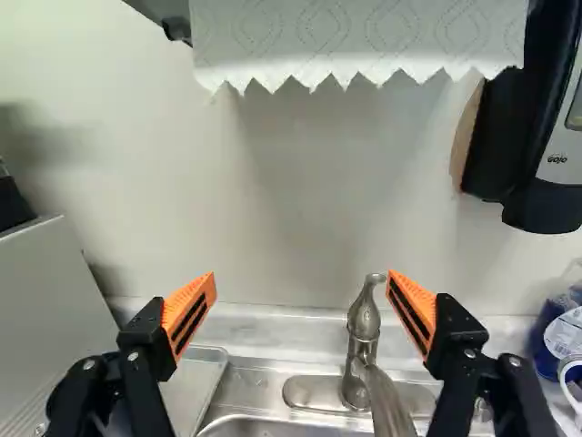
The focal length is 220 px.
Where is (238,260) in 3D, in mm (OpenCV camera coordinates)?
(-120, 66, 428)

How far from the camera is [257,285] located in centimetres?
44.6

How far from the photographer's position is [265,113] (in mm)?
318

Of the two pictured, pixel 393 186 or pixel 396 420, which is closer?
pixel 396 420

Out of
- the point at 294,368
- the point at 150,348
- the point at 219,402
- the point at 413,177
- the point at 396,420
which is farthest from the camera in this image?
the point at 294,368

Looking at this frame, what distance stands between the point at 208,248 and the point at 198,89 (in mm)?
269

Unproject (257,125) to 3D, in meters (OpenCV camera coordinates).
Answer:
(-0.063, -0.153, 0.326)

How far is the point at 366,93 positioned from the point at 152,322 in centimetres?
33.9

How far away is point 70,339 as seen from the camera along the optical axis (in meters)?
0.35

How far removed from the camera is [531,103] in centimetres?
21.5

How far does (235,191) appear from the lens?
0.37 m

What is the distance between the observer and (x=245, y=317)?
1.474 ft

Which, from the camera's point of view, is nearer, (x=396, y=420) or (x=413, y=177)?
(x=396, y=420)

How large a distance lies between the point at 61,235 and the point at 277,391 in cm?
44.9

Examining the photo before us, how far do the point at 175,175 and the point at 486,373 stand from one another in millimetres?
434

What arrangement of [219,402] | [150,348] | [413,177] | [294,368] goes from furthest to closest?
[294,368]
[219,402]
[413,177]
[150,348]

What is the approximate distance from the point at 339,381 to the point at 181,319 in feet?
1.24

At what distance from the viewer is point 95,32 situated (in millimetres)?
299

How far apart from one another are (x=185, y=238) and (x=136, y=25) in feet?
1.08

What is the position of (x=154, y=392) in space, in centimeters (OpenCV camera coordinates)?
(-6.0, 6.8, 8.8)

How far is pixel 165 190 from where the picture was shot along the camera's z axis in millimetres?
386

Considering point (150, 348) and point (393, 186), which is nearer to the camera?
point (150, 348)

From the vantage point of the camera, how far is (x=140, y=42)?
0.981 ft
